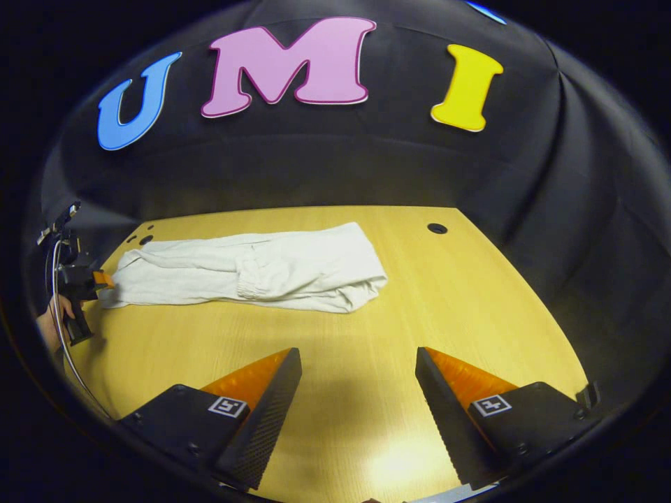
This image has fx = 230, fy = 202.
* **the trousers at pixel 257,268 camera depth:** 37 cm
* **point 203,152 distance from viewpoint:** 42 cm
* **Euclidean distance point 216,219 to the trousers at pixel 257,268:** 34 cm
